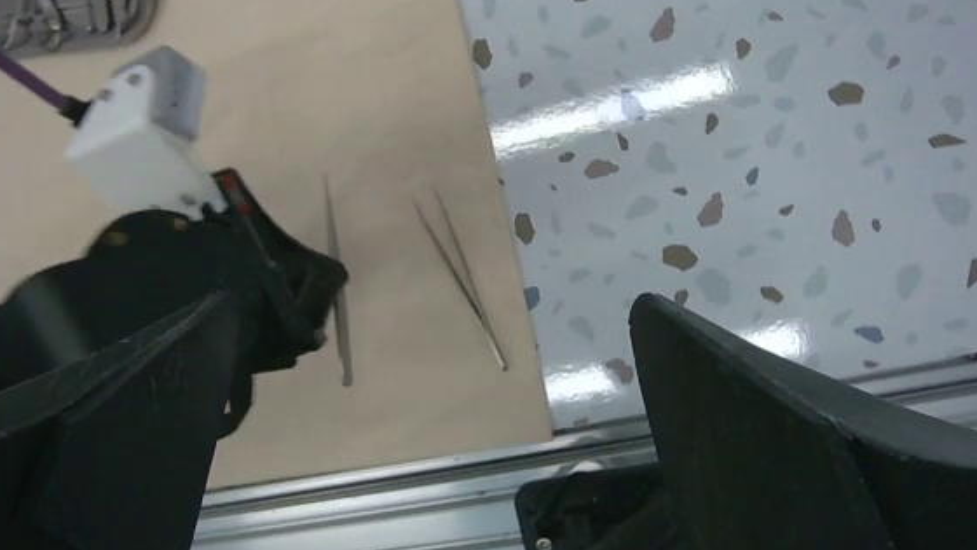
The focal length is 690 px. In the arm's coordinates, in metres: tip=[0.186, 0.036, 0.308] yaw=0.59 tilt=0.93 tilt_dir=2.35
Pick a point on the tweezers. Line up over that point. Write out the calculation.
Tweezers: pixel (466, 283)
Spot straight below the gripper: (551, 269)
Gap right in the picture ≈ -0.056 m
Gap up in the picture ≈ -0.010 m
Picture right, in the arm's axes = (cos(yaw), sin(yaw)) = (cos(0.59), sin(0.59)) = (0.831, 0.556)
Picture up, in the arm's axes = (-sin(yaw), cos(yaw)) = (-0.556, 0.831)
Move = gap right * picture right + gap up * picture up = -0.056 * (0.831, 0.556) + (-0.010) * (-0.556, 0.831) = (-0.041, -0.039) m
New position = tip + move = (0.186, 0.036) + (-0.041, -0.039) = (0.145, -0.003) m
Length of the move = sqrt((-0.041)^2 + (-0.039)^2) = 0.057 m
Lined up before moving (within 0.02 m)? 0.057 >= 0.02, so no
